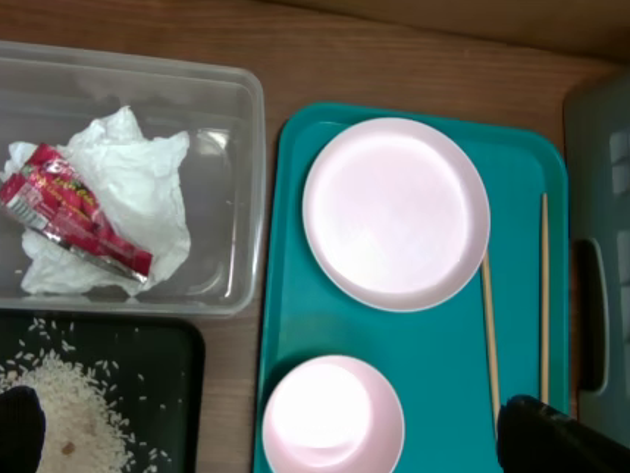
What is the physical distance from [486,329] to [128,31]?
45.8cm

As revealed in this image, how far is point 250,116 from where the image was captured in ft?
1.213

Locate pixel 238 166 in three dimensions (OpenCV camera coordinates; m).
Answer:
(-0.073, -0.066, 0.448)

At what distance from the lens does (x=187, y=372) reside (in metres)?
0.414

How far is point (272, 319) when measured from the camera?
436mm

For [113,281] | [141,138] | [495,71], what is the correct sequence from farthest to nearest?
[495,71]
[141,138]
[113,281]

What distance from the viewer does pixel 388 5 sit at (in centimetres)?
49.0

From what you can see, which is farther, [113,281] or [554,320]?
[554,320]

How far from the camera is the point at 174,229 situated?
1.351 ft

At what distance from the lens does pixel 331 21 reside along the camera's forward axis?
1.648 ft

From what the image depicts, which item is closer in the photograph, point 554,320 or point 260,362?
point 260,362

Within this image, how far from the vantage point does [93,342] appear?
399mm

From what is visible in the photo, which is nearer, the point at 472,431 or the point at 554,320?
the point at 472,431

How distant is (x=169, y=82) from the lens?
37.1 cm

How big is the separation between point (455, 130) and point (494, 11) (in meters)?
0.121

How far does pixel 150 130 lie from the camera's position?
429 millimetres

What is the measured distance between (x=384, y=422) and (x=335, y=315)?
103 mm

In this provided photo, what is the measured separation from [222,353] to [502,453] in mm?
356

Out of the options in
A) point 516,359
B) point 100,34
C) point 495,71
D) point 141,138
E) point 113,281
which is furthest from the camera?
point 495,71

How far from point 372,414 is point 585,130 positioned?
1.199ft

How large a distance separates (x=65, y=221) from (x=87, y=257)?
1.35 inches

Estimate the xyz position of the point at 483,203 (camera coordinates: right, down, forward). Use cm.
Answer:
(16.6, -3.3, 49.0)

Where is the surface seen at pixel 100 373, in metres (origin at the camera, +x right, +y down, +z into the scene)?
(-0.186, 0.119, 0.397)
